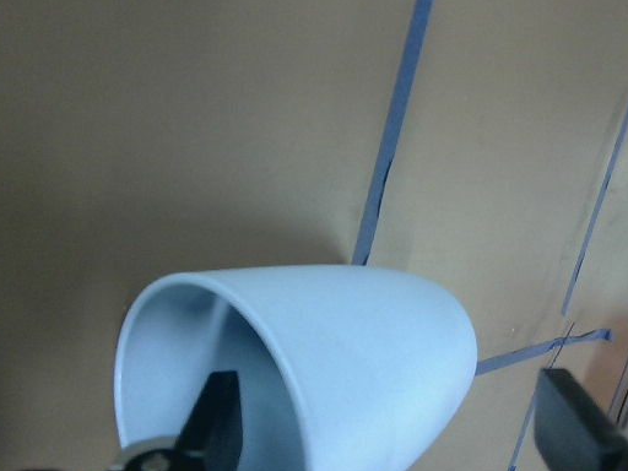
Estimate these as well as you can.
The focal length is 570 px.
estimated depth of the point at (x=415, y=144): 239 millimeters
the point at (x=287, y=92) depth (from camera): 187 millimeters
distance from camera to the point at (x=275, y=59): 180 millimeters
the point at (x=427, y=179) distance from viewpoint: 252 millimeters
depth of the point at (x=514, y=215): 317 millimeters
